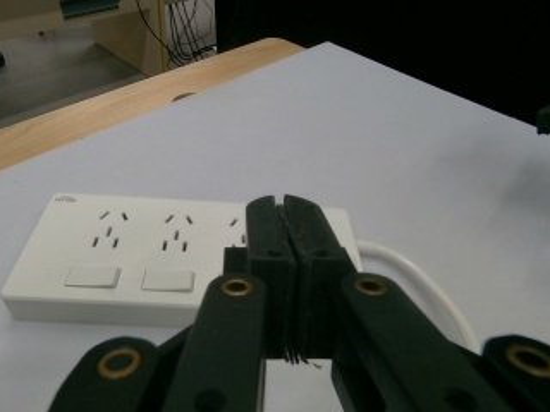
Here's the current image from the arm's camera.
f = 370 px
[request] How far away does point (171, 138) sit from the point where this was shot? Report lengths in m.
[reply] 0.354m
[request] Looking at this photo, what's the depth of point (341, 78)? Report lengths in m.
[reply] 0.491m
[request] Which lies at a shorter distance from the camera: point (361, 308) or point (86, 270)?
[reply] Point (361, 308)
